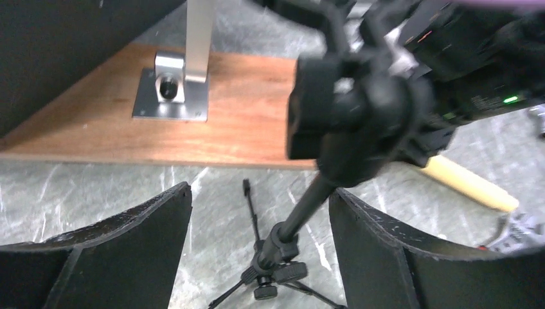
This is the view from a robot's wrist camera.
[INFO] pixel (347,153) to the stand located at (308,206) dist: 0.056 metres
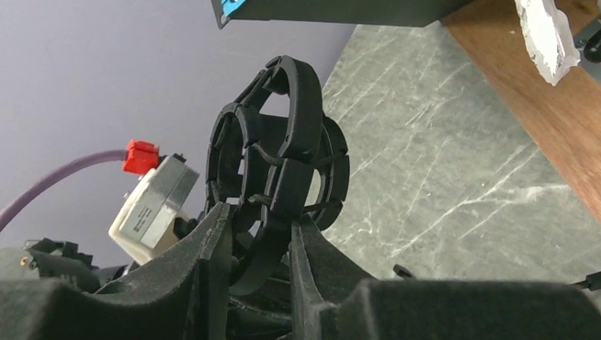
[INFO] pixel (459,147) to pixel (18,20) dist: 0.574 metres
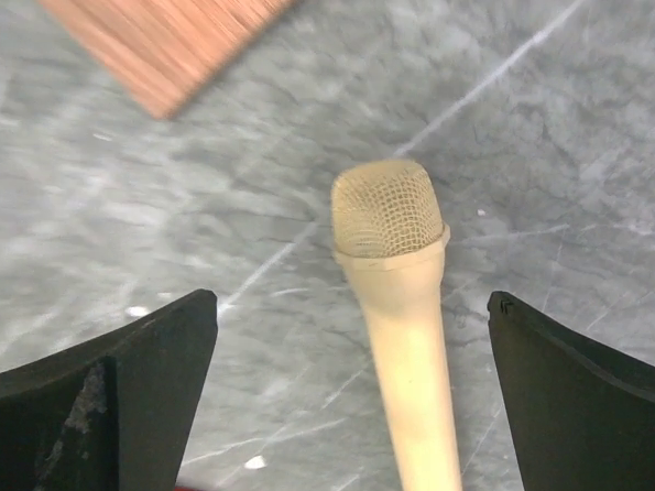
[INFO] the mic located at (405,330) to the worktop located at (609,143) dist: 0.135 metres
